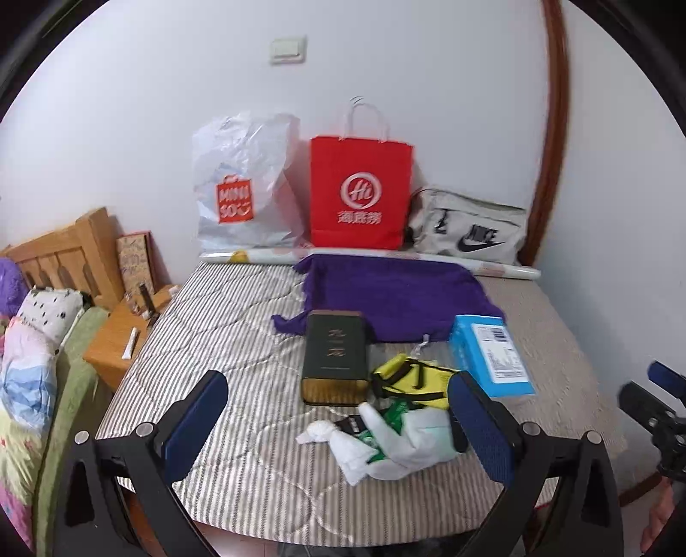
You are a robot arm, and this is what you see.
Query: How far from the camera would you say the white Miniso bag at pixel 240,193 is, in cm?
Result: 49.3 centimeters, roughly.
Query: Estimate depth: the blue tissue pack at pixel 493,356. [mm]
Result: Maybe 317 millimeters.
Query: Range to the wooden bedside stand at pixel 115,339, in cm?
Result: Looks like 56.5 centimeters.
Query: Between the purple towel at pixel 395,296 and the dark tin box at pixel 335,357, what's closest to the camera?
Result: The dark tin box, by the look of it.
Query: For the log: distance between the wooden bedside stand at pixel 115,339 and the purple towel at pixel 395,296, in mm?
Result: I'd say 783 millimeters.
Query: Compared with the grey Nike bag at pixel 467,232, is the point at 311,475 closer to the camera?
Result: yes
